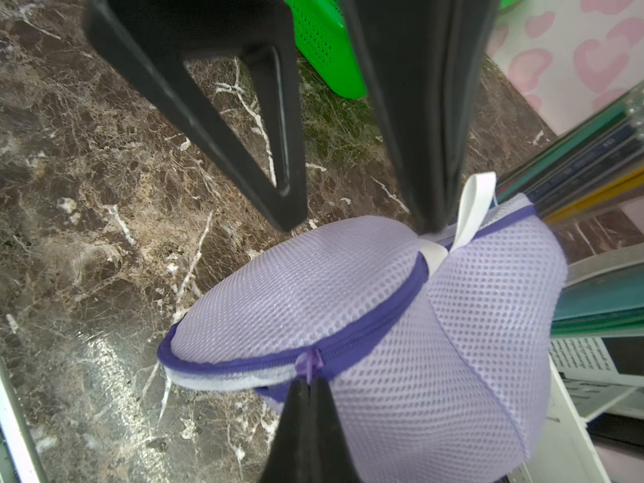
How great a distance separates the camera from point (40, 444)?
180mm

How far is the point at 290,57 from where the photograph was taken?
0.291 ft

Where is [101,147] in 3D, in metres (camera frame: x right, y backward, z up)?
(-0.222, -0.256, 0.088)

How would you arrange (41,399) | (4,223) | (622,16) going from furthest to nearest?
1. (622,16)
2. (4,223)
3. (41,399)

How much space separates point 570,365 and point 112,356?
397 mm

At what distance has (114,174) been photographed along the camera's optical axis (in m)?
0.251

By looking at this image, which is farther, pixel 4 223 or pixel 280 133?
pixel 4 223

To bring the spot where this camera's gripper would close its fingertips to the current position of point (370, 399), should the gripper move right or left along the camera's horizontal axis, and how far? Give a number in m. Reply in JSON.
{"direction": "right", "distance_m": 0.024}

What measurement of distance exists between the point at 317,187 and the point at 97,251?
0.728 ft

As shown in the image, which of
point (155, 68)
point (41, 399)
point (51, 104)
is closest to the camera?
point (155, 68)

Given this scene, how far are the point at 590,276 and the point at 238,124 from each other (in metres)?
0.351

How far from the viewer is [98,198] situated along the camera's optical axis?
24.1 centimetres

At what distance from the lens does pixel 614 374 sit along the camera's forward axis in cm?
23.2

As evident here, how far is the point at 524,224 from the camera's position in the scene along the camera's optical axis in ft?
0.450

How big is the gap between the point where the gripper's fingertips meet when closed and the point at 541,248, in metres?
0.124

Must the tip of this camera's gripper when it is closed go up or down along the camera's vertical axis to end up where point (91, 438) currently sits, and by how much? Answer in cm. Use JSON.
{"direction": "down", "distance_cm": 8.7}

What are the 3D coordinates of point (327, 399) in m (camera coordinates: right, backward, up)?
(0.001, -0.082, -0.045)

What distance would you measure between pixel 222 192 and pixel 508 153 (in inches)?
16.04

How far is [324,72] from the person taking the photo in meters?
0.340

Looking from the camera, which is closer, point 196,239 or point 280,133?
point 280,133

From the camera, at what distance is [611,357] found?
231 millimetres

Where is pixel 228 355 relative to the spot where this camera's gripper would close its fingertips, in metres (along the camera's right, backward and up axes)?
(-0.031, -0.011, 0.008)

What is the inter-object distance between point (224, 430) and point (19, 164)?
0.291m

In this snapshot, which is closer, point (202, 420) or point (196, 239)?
point (202, 420)

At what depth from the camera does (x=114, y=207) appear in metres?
0.242

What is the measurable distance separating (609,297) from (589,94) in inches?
16.42

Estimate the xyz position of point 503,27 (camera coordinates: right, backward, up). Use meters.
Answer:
(0.299, -0.473, 0.330)
